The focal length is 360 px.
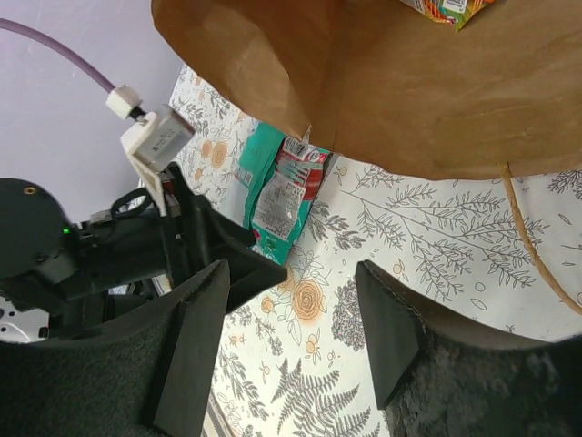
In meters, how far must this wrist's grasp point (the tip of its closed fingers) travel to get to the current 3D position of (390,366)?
0.062

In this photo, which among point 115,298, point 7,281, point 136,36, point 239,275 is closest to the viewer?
point 7,281

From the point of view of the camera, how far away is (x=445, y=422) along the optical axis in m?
0.069

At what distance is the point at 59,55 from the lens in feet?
1.899

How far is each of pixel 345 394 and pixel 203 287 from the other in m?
0.234

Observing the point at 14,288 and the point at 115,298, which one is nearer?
the point at 14,288

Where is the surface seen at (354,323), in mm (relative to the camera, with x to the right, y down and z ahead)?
(51, 85, 301)

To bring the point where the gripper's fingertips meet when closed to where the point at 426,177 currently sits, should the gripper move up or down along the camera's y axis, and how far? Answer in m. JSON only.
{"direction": "up", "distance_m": 0.048}

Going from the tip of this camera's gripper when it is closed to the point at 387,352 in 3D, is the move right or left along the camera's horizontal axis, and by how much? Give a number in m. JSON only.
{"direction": "right", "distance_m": 0.027}

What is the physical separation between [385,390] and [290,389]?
0.857ft

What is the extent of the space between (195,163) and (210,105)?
0.092 m

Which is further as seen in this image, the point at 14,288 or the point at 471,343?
the point at 14,288

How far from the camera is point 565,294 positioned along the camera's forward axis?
20.2 cm

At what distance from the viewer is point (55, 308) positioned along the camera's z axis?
0.248 meters

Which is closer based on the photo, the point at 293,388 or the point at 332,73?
the point at 332,73

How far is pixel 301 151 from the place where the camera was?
351 millimetres

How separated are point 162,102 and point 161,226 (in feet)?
1.722

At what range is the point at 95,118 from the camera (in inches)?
25.81

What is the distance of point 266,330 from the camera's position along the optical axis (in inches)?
14.78

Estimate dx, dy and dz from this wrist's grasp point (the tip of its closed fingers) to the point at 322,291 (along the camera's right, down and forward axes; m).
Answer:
(0.027, 0.045, 0.182)

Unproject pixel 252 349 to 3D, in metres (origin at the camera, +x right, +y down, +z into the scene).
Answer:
(-0.046, 0.138, 0.387)

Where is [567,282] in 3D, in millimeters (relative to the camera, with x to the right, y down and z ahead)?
(158, 35, 203)

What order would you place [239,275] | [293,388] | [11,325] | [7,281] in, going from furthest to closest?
[11,325] → [293,388] → [239,275] → [7,281]

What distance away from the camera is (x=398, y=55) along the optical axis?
0.291 metres

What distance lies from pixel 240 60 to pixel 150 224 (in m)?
0.140

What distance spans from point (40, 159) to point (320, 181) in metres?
0.576

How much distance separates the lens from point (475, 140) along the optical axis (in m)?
0.238
